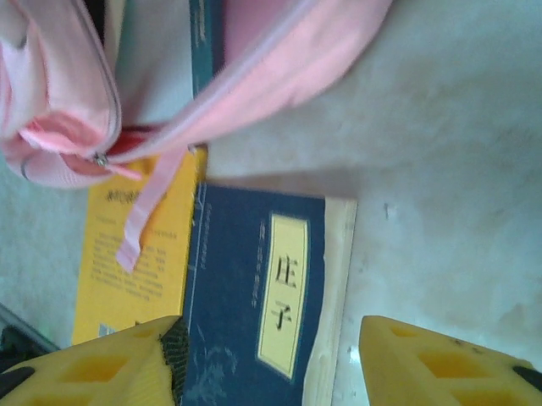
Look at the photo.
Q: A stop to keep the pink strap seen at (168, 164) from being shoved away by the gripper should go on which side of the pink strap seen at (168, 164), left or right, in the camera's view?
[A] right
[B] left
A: B
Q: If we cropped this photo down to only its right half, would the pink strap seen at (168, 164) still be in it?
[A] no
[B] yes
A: A
